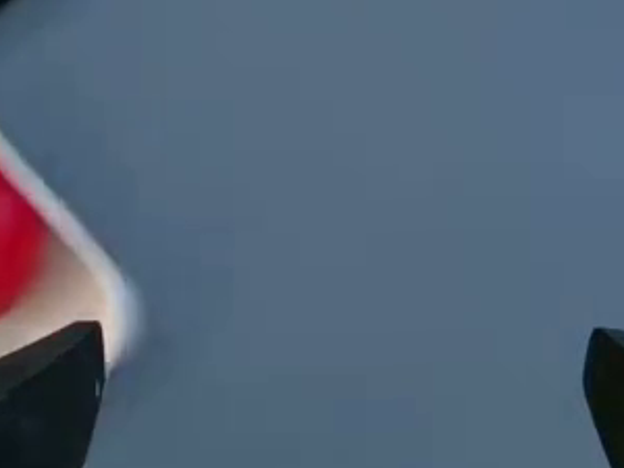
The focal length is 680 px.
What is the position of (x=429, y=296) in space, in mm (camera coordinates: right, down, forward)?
(46, 25, 274)

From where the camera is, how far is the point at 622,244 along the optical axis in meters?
0.277

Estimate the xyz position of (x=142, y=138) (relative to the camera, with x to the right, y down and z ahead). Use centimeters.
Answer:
(-7.3, -4.1, 28.3)

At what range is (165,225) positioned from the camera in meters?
0.278

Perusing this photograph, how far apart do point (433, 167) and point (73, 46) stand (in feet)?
0.537

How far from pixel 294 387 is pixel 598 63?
183 mm

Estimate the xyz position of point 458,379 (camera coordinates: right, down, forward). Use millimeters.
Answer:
(57, 58, 269)

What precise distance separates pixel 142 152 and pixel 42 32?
0.072 metres

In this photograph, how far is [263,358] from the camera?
0.270m

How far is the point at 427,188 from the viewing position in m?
0.280

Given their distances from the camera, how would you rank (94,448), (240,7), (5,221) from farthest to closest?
(240,7), (94,448), (5,221)

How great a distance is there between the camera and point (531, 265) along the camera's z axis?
276mm

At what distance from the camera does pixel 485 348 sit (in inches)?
10.67

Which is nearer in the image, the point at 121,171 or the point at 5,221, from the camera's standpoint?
the point at 5,221

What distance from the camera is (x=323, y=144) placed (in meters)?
0.283

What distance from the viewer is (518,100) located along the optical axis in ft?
0.936

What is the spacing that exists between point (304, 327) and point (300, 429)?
40 mm

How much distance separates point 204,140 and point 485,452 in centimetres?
16.9

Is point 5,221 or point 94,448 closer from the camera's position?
point 5,221

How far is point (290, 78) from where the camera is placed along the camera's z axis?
287mm

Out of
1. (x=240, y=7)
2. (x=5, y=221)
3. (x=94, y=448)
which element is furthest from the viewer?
(x=240, y=7)
